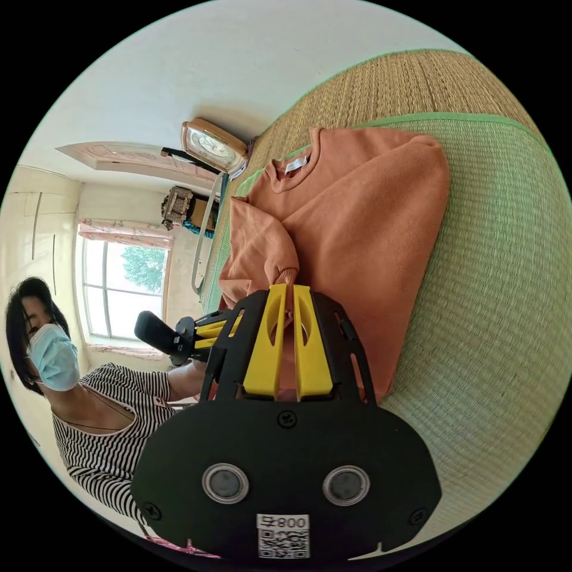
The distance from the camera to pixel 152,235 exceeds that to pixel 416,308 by 2087 millimetres.
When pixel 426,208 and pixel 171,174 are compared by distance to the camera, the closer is pixel 426,208.
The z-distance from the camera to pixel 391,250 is 122 millimetres.
